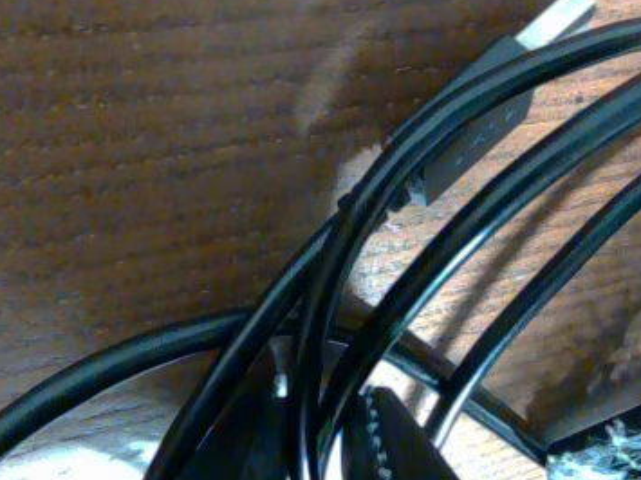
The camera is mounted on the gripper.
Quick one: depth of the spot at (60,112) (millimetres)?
66 millimetres
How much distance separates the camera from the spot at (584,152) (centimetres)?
9 centimetres
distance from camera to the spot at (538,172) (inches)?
3 inches
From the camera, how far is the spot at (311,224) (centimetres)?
9 centimetres
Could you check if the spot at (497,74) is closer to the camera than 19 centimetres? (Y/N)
Y
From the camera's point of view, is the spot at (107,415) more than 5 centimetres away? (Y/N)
Y
